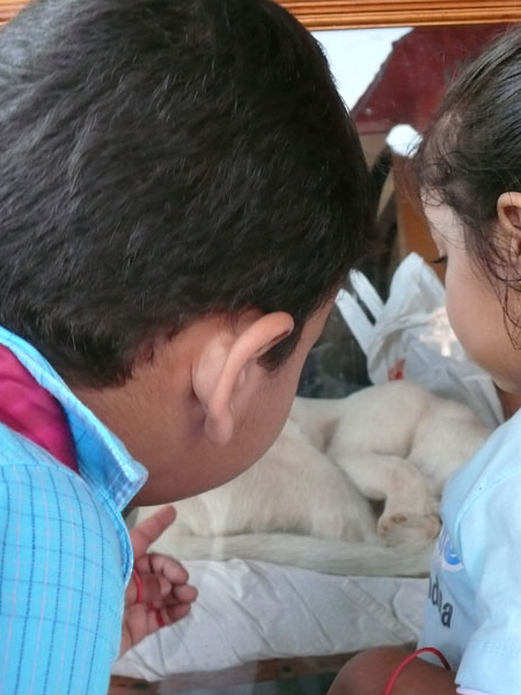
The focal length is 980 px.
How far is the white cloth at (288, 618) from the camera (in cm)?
85.0
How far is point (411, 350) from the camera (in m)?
1.04
